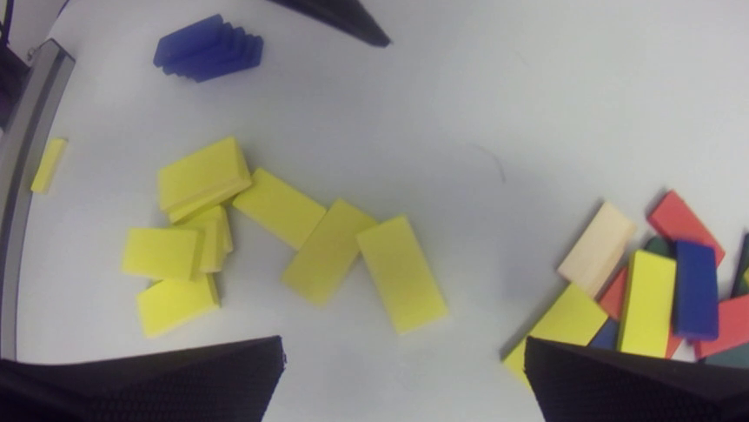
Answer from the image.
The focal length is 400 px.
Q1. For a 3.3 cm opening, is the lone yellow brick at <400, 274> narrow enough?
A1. Yes

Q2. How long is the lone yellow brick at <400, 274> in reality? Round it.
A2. Approximately 4 cm

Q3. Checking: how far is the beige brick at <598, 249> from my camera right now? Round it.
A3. Approximately 15 cm

